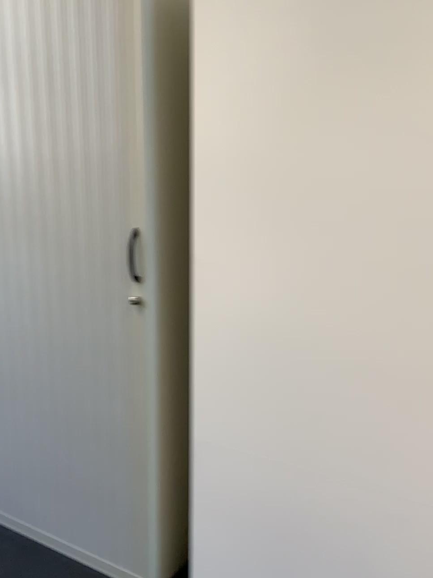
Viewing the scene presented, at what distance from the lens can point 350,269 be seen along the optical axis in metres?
1.67

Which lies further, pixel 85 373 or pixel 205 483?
pixel 85 373

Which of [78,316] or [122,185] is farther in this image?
[78,316]

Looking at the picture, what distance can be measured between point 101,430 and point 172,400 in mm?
237

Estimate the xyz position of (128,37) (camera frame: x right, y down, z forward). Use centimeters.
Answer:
(-22, -63, 179)

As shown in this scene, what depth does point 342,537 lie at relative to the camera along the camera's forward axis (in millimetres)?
1863

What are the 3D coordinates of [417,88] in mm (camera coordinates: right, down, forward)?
(422, -423, 1495)

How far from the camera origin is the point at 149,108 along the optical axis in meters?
1.85

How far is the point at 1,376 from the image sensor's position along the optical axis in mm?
2412

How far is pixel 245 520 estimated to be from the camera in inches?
79.0

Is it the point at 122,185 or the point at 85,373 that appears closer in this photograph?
the point at 122,185

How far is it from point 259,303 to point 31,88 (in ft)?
2.95

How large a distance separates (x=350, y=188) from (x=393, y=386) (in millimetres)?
478

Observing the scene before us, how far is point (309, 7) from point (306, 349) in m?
0.80

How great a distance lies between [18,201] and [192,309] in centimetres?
66

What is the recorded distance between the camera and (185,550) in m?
2.33

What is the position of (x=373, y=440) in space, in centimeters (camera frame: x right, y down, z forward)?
(38, 37, 175)

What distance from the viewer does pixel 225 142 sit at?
1.75 metres

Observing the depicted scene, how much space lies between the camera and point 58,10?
1.91 meters

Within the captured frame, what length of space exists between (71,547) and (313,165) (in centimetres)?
154

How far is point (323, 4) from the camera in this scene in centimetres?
155
